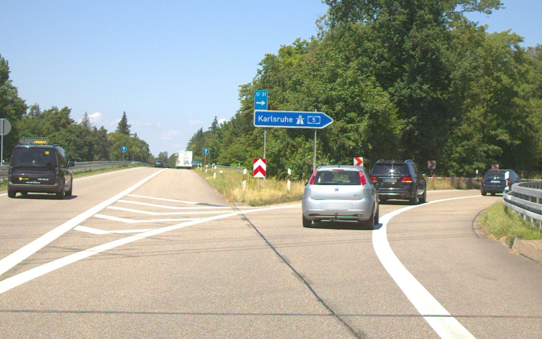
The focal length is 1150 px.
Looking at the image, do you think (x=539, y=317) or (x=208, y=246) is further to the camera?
(x=208, y=246)

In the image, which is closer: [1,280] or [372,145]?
[1,280]

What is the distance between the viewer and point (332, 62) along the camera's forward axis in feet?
246

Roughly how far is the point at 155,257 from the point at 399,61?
57.6 m

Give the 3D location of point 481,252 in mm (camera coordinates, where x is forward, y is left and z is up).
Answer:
(20208, -3696, -1442)

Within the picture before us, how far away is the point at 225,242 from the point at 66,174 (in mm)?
16553

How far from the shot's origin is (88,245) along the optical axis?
761 inches

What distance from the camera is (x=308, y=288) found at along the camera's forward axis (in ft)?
45.6

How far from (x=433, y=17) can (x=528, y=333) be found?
207 feet

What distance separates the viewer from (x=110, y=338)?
9856 millimetres

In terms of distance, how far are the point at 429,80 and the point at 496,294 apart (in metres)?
59.1

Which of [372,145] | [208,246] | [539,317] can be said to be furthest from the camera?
[372,145]

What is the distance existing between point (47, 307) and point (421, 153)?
214ft

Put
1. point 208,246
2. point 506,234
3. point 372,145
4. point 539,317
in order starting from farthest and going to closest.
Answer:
point 372,145 > point 506,234 > point 208,246 > point 539,317

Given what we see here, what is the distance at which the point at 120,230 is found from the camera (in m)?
23.4

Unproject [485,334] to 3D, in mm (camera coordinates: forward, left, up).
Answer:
(10492, -1951, -1491)

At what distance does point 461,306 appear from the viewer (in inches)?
495

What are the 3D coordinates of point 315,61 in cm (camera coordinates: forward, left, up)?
(7517, -291, 697)

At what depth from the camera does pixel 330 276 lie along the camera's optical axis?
50.8ft

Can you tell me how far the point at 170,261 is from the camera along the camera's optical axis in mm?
17081

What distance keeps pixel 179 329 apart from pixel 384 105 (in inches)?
2255

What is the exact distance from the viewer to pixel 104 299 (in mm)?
12488

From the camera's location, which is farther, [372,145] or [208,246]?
[372,145]
